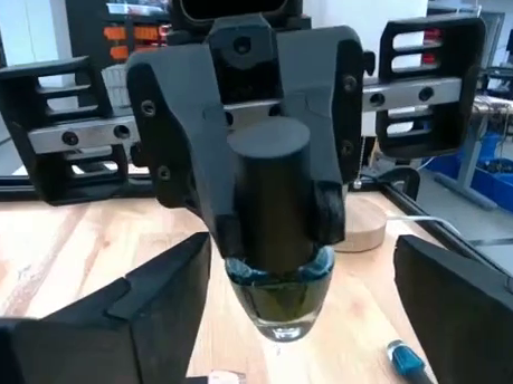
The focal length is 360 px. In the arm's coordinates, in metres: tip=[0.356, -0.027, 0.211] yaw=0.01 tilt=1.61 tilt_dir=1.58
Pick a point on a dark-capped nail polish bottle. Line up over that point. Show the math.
Dark-capped nail polish bottle: at (279, 284)
Where the gripper would land: (299, 245)
Offset right in the picture ≈ -0.007 m
Offset up in the picture ≈ -0.027 m
Picture right, in the arm's axes = (cos(yaw), sin(yaw)) = (cos(0.01), sin(0.01)) = (1.000, 0.010)
Picture up, in the arm's axes = (-sin(yaw), cos(yaw)) = (-0.010, 1.000)
Move = offset right * picture right + offset up * picture up = -0.007 * (1.000, 0.010) + (-0.027) * (-0.010, 1.000) = (-0.007, -0.027) m
Target = tip + move = (0.356, -0.027) + (-0.007, -0.027) = (0.349, -0.054) m
Distance to move = sqrt((-0.007)^2 + (-0.027)^2) = 0.028 m
Lined up already (within 0.02 m)? 0.028 >= 0.02, so no
